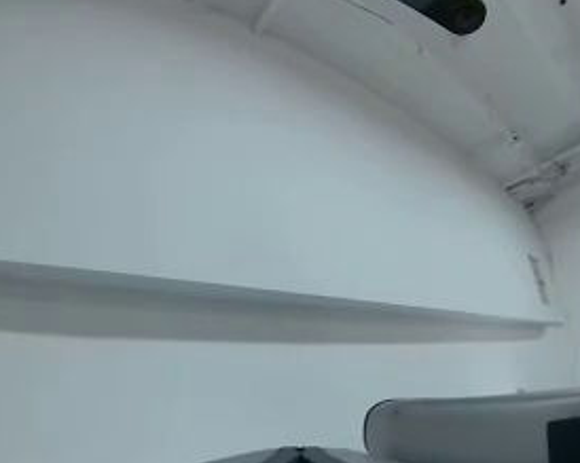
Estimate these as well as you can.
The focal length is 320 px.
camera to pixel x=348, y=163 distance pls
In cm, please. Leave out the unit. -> 167.4
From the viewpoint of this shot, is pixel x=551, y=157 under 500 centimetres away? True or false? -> True.
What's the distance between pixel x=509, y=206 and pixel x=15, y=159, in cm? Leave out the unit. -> 406.5
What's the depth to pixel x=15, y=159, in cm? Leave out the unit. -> 78.8
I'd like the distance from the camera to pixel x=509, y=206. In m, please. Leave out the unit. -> 3.226
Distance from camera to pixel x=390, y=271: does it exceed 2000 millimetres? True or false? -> False.
